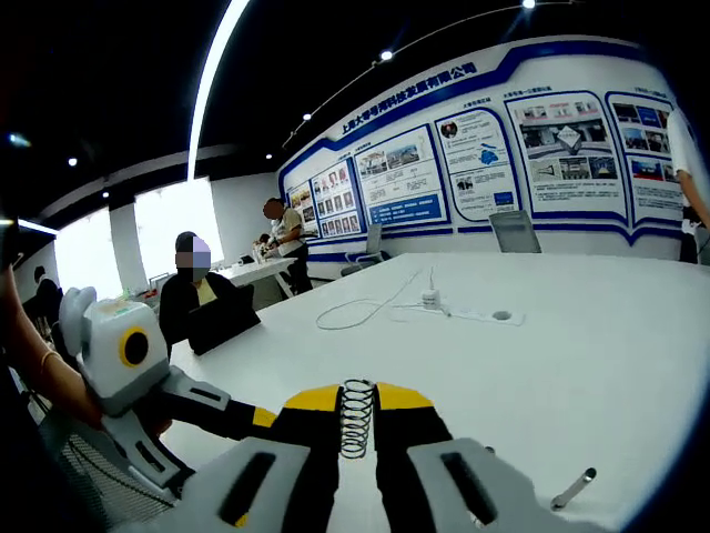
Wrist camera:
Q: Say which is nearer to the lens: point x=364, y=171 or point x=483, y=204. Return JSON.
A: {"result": "point x=483, y=204"}
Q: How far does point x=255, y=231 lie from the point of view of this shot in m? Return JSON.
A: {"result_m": 4.41}
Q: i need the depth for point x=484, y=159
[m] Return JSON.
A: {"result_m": 1.71}
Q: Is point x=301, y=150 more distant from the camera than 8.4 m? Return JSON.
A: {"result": false}
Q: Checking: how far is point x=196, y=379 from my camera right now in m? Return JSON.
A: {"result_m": 0.36}
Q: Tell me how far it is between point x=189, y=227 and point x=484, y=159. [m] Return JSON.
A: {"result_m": 4.68}
